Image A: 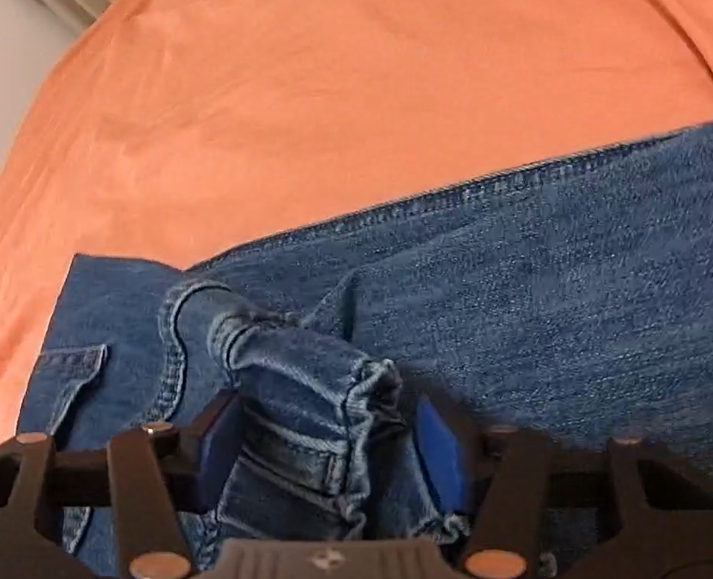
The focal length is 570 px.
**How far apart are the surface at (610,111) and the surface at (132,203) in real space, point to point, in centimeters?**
30

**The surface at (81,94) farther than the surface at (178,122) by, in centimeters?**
20

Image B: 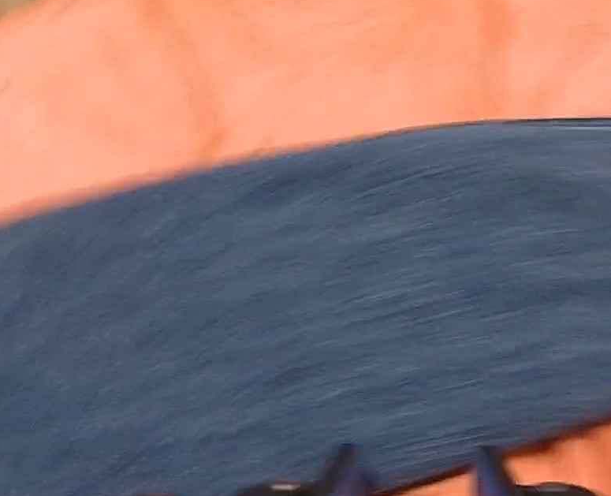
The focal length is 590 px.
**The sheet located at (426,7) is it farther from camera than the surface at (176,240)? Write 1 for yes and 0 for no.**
1

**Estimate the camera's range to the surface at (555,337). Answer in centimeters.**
20

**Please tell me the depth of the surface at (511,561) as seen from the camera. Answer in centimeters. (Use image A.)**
6

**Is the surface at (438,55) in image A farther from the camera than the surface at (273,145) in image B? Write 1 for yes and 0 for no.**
0

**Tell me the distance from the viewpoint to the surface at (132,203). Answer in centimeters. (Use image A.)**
36

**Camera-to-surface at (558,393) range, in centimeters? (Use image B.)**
19

